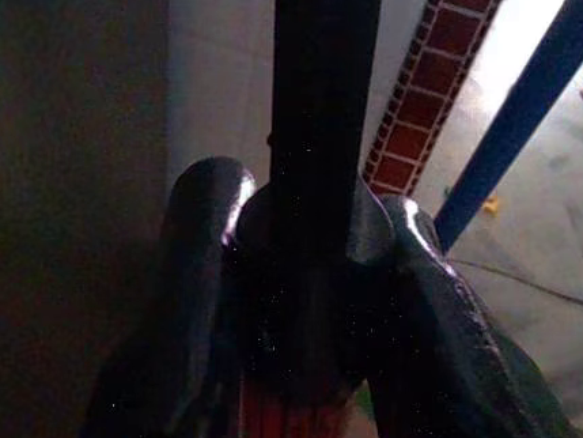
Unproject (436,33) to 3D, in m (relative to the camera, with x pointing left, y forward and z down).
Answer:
(-0.155, 0.600, -0.199)

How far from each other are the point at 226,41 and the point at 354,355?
635mm

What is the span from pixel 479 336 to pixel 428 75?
0.607 meters

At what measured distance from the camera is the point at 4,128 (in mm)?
371

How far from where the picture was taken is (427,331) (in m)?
0.068

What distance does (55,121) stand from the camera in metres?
0.434

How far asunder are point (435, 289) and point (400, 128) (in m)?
0.630

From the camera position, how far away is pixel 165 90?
659 mm

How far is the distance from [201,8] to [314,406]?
63.3 centimetres

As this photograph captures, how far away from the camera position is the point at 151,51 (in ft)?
1.937

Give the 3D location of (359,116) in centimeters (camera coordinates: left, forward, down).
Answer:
(-0.8, 6.7, -1.2)

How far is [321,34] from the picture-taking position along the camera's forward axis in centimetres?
6.1

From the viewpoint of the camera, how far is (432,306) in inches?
2.70

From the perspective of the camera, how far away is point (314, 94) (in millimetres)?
64

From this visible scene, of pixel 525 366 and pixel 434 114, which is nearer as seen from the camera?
pixel 525 366

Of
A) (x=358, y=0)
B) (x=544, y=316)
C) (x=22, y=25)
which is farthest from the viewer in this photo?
(x=544, y=316)

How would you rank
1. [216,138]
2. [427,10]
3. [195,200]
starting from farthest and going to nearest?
1. [216,138]
2. [427,10]
3. [195,200]

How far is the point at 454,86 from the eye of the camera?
24.91 inches

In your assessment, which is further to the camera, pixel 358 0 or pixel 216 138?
pixel 216 138

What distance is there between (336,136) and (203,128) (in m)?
0.709

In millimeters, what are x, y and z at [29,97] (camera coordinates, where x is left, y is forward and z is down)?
(189, 389, -88)

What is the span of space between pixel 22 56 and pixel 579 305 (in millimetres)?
1136

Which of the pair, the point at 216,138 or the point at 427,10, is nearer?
the point at 427,10
